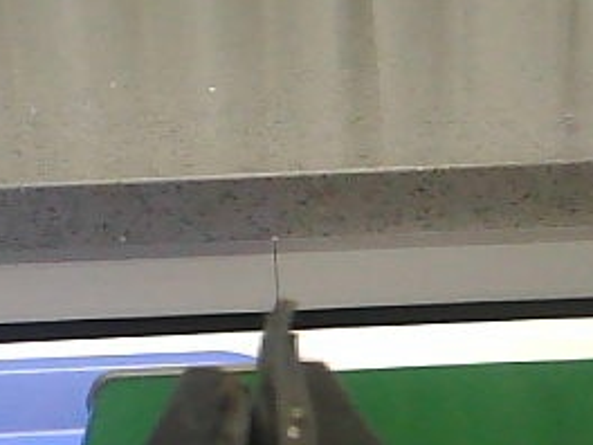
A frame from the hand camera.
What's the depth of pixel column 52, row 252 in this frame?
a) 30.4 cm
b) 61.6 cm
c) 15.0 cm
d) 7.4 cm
b) 61.6 cm

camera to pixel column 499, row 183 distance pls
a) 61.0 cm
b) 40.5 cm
a) 61.0 cm

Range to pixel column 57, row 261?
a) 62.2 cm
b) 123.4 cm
a) 62.2 cm

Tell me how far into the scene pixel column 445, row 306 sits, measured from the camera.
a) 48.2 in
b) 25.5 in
b) 25.5 in

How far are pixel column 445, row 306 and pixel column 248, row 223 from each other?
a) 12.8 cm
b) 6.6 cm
a) 12.8 cm

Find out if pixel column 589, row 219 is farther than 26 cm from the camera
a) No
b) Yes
b) Yes

